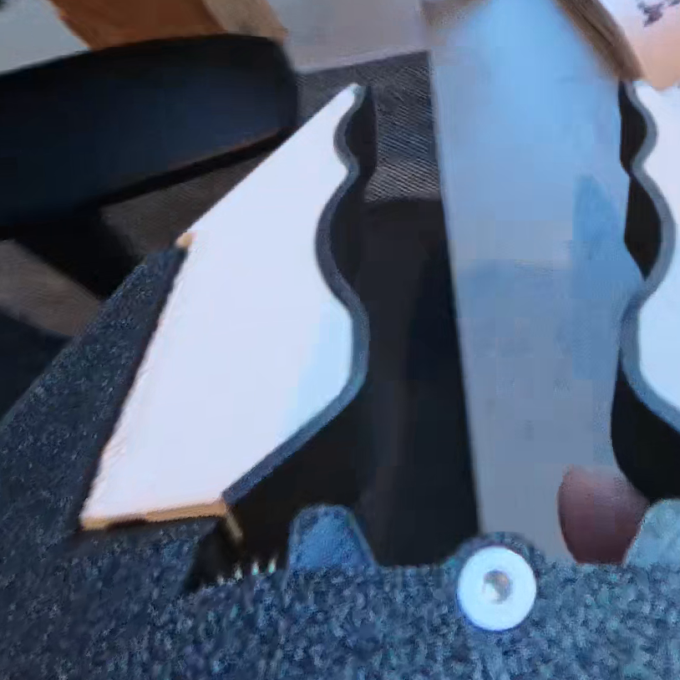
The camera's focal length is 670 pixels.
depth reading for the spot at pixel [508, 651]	2.2 inches
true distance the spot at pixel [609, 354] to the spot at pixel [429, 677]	7.8 inches
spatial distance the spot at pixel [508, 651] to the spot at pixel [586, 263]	8.1 inches
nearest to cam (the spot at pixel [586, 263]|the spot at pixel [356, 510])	The spot at pixel [586, 263]
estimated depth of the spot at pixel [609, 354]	9.0 inches
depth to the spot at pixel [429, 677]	2.1 inches
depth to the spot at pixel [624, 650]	2.1 inches
